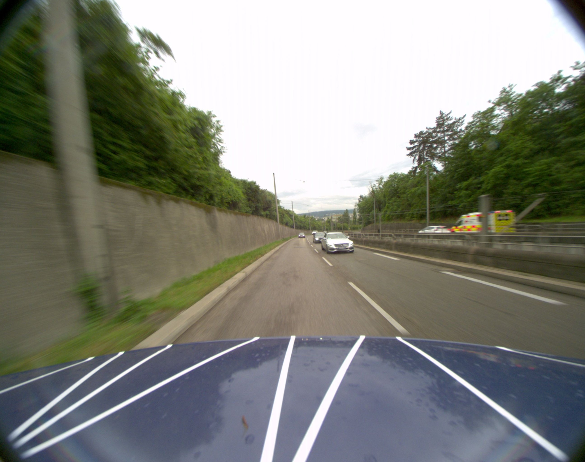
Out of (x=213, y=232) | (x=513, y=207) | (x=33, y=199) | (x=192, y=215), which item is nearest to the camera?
(x=33, y=199)

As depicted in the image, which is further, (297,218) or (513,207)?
(297,218)

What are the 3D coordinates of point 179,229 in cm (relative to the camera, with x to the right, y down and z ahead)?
(-345, -12, 619)

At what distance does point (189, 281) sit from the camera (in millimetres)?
6082

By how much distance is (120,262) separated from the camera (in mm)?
4023

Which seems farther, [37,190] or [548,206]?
[548,206]

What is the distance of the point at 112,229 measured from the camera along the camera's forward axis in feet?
13.0

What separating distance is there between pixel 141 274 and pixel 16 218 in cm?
217

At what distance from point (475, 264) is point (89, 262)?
33.2 ft

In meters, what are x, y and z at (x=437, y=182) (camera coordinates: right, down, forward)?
(25.60, -9.00, 36.67)

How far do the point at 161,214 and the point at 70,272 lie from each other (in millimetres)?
2572

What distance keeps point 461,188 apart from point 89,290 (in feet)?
140

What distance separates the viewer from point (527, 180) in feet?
70.0

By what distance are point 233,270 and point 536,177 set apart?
30.8 metres

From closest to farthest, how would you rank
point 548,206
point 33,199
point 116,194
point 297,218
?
point 33,199 < point 116,194 < point 548,206 < point 297,218

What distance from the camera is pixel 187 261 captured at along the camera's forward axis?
251 inches

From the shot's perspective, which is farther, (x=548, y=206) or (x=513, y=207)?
(x=513, y=207)

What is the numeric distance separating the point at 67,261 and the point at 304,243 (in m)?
23.2

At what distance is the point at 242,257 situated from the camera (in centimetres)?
1133

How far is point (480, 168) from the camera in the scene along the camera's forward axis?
97.0 ft

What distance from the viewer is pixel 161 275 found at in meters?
5.10

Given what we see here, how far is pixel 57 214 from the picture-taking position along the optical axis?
3276mm

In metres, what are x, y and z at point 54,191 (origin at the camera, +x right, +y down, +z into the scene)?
(-3.67, -0.64, 3.15)
